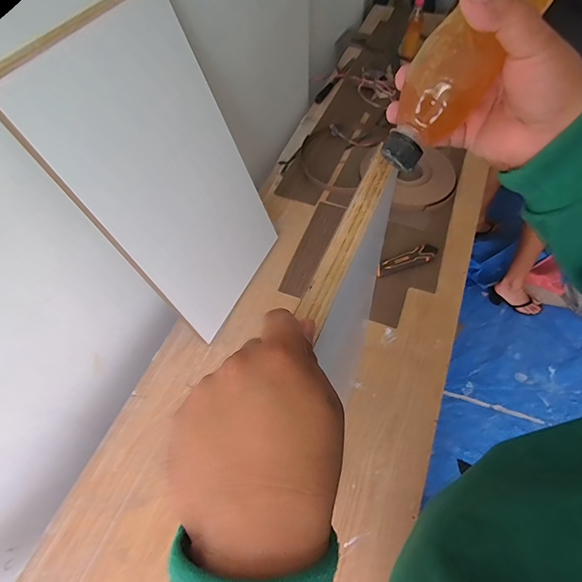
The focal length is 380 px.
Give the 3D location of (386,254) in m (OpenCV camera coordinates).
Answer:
(0.259, -0.095, 1.035)

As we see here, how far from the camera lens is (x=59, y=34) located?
20.65 inches

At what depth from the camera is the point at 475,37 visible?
26.5 centimetres

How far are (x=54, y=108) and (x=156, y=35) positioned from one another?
21.2 cm

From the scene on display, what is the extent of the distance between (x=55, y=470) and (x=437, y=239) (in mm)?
1097

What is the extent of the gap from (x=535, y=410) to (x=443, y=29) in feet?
4.722

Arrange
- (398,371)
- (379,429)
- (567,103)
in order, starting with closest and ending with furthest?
(567,103) → (379,429) → (398,371)

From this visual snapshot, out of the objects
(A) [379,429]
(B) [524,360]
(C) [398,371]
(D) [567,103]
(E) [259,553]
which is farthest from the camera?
(B) [524,360]

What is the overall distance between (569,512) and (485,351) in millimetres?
1370

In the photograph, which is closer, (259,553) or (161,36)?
(259,553)

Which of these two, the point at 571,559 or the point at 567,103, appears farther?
the point at 567,103

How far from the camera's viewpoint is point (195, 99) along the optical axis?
2.335ft

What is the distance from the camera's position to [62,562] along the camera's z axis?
1.995ft

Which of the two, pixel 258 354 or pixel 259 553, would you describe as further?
pixel 258 354

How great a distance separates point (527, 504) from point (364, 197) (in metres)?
0.260

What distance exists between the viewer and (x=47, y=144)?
520 millimetres

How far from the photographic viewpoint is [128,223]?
63.7 centimetres

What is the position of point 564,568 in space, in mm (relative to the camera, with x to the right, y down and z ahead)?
(153, 156, 198)

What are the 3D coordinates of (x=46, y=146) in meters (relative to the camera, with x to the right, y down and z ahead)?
(-0.316, -0.185, 0.519)

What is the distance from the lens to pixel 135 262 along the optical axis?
654 millimetres

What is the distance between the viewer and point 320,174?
1156 mm

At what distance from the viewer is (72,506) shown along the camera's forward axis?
0.656 m

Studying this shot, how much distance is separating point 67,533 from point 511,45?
0.861 meters
